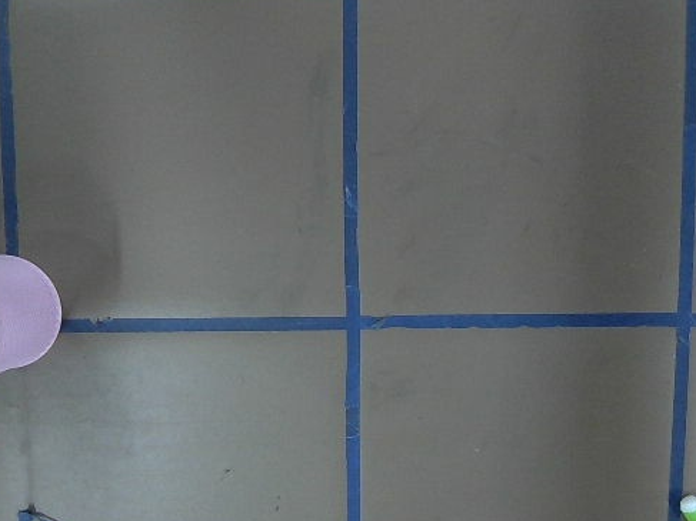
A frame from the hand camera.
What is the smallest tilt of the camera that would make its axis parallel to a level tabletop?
Roughly 88°
